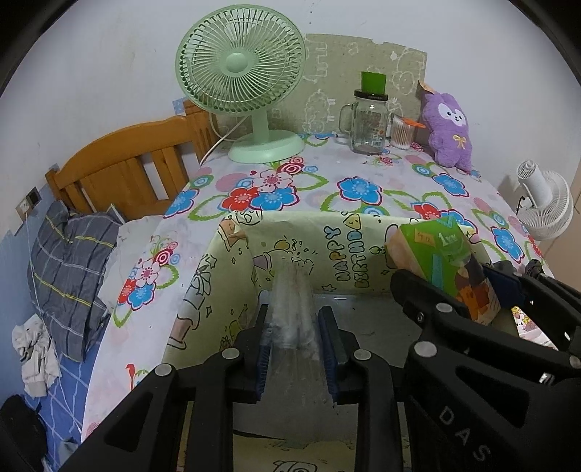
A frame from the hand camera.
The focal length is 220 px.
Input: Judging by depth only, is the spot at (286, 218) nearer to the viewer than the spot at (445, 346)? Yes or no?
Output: no
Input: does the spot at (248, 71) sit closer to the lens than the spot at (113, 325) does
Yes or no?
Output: no
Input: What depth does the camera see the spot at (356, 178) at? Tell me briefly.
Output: Roughly 36.5 centimeters from the viewpoint.
